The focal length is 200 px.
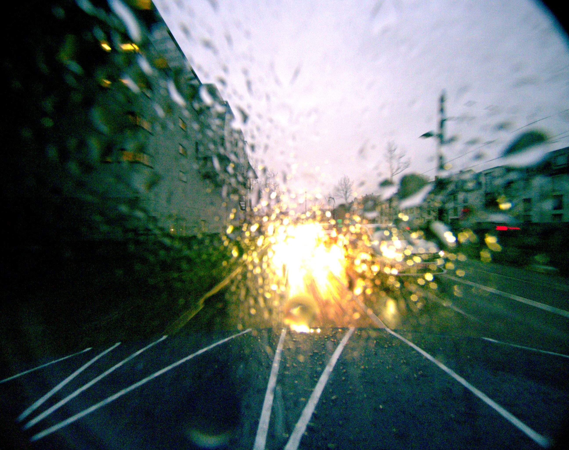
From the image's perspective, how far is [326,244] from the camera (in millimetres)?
17947

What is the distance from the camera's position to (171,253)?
35.9 ft

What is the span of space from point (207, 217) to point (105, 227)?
13.4m

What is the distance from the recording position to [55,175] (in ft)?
51.7

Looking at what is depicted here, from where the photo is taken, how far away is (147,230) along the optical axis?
659 inches

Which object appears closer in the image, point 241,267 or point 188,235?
point 241,267

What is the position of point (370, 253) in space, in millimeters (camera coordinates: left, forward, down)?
(-2607, 6112, 798)

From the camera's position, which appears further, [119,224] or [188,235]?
[188,235]

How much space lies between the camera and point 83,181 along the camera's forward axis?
15.8 meters

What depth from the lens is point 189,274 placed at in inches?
230

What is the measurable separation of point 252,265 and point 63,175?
18594mm

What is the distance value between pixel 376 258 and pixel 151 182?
1879cm

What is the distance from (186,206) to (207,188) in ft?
21.9

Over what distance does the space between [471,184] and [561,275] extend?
53520mm

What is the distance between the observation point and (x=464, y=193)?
46168 millimetres

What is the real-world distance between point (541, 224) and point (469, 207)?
1334 cm

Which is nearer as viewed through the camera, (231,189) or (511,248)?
(511,248)

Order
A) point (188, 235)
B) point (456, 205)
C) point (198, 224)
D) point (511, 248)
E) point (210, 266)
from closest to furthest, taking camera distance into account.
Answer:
point (210, 266), point (511, 248), point (188, 235), point (198, 224), point (456, 205)

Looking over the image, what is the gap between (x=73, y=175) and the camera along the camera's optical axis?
15.8 meters

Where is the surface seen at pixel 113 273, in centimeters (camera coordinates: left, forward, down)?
(565, 657, 150)

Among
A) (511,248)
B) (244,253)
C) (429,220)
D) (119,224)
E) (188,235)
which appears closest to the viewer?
(244,253)

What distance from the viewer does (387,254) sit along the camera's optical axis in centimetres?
578

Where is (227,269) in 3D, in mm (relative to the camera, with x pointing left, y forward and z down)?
(1973, 6731, 1433)
